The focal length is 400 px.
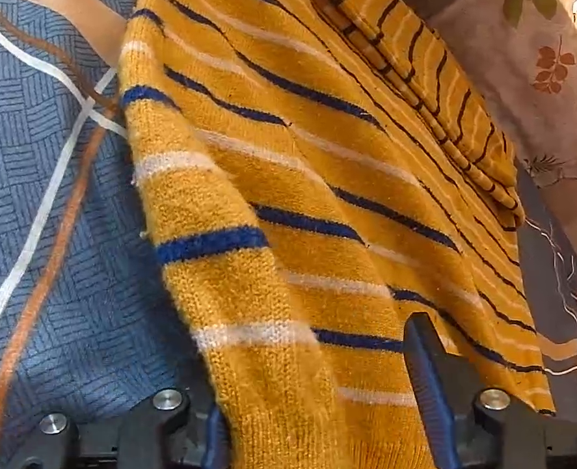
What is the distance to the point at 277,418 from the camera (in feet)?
0.28

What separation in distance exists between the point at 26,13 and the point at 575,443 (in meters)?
0.20

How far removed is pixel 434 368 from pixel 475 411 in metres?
0.02

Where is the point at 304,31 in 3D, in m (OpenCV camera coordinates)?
(0.006, -0.100, 0.180)

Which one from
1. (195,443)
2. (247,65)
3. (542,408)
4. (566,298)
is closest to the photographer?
(195,443)

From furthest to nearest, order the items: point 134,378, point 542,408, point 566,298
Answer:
point 566,298
point 542,408
point 134,378

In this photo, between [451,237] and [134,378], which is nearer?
[134,378]

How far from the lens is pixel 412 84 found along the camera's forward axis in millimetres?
295

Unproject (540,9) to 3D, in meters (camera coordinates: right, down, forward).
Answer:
(0.316, -0.288, 0.377)

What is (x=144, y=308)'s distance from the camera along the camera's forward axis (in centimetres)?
10.5

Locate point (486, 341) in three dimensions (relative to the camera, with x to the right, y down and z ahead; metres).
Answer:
(0.101, 0.057, 0.185)

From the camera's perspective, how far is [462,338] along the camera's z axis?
189 millimetres

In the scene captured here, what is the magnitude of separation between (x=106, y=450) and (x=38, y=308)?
0.04 meters

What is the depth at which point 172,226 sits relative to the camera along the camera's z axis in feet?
0.31

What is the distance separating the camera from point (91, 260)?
0.324 feet

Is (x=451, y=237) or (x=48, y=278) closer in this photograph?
(x=48, y=278)

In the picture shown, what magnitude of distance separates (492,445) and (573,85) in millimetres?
599

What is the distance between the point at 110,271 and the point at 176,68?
0.08 metres

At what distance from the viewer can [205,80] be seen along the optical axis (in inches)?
5.72

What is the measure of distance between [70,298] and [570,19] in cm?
60.0

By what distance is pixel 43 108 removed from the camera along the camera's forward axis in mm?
99

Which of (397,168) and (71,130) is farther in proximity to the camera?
(397,168)

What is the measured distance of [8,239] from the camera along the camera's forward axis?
8.3 cm
